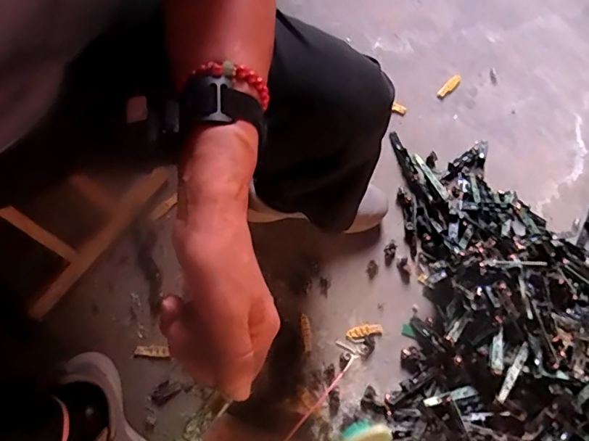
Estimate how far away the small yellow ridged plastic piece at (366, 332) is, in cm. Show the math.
Endpoints: (345, 335), (382, 326)
True size ≈ 6.4 cm
Size in pixels = √((382 - 345)² + (335 - 326)²) = 38 px
Focal length ≈ 480 px
Depth = focal length · true size / size in pixels = 480 · 6.4 / 38 = 80.8 cm
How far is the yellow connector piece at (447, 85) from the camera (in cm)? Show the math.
Endpoints: (460, 75), (438, 97)
True size ≈ 6.2 cm
Size in pixels = √((460 - 438)² + (97 - 75)²) = 31 px
Depth = focal length · true size / size in pixels = 480 · 6.2 / 31 = 96.0 cm
